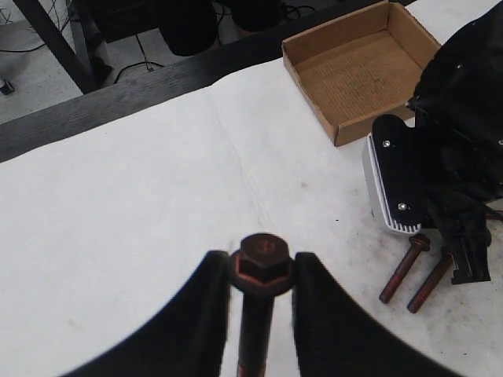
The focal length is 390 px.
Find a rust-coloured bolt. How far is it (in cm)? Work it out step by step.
Position in the image: (420, 243)
Opposite edges: (378, 296), (425, 236)
Span in the image = √((425 - 378)² + (296 - 236)²) = 76 px
Real span ≈ 7.1 cm
Depth = focal length × real span / span in the image = 390 × 7.1 / 76 = 36.4 cm
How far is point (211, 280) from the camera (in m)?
0.10
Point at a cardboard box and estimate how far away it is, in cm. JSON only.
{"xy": [357, 64], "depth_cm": 50.5}
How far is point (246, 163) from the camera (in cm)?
44.8
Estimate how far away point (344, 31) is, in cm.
51.1
